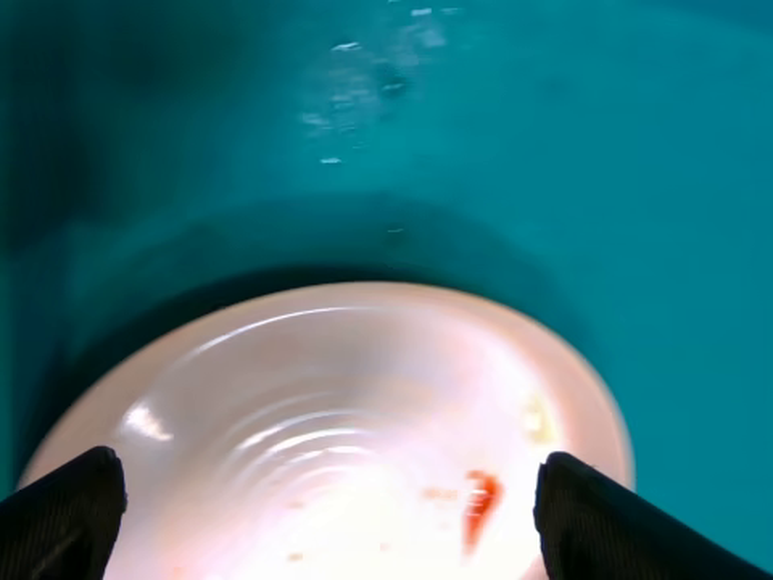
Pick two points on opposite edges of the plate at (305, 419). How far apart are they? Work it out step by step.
True size: about 16.8 cm
Edges: (50, 431), (625, 431)
Apparent size = 625 - 50 = 575 px
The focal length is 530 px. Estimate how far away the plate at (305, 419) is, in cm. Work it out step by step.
Distance = focal length * true size / apparent size = 530 * 16.8 / 575 = 15.5 cm
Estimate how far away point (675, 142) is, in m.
0.150
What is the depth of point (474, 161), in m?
0.142
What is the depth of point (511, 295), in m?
0.159
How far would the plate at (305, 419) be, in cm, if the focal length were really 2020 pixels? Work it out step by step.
Distance = focal length * true size / apparent size = 2020 * 16.8 / 575 = 59.0 cm
